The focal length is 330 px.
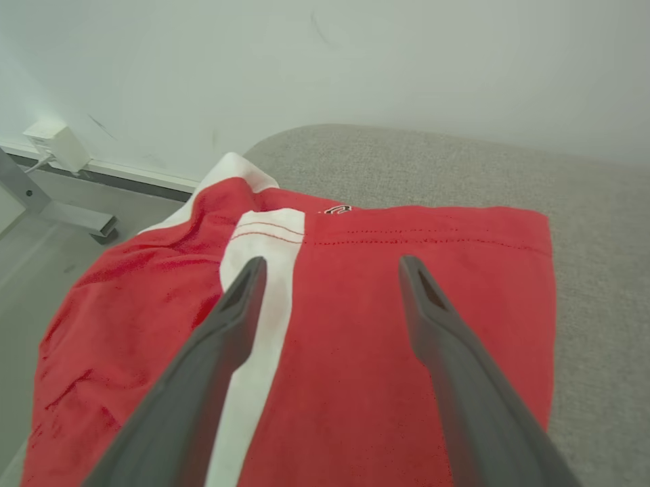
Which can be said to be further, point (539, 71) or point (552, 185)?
point (539, 71)

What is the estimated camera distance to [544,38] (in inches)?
11.93

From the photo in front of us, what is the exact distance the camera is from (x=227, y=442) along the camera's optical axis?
0.12 m

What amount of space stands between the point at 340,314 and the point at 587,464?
11.3 centimetres

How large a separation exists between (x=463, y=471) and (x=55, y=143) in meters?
0.84

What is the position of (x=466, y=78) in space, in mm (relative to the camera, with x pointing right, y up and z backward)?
(150, 176, -350)

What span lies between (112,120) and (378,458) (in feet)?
2.25

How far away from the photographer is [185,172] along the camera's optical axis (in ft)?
2.02

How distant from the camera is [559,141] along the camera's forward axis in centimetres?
36.0

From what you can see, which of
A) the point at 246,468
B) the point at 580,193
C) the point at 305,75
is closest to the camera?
the point at 246,468

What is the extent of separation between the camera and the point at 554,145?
0.36 m

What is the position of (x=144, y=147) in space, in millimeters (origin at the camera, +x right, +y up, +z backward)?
(-331, 177, -606)

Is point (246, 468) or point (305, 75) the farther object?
point (305, 75)

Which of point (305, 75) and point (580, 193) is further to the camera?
point (305, 75)

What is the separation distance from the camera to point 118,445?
0.175 feet

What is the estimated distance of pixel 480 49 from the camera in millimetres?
327

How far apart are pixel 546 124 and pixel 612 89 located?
62 millimetres

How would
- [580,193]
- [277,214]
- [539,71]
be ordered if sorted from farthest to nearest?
[539,71] > [580,193] > [277,214]

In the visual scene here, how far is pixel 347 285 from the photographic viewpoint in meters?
0.15

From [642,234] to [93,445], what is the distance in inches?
12.07

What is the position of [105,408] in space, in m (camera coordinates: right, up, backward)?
(-0.091, -0.069, -0.131)

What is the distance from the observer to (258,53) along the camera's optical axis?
1.337ft

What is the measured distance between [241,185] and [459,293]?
0.13 meters
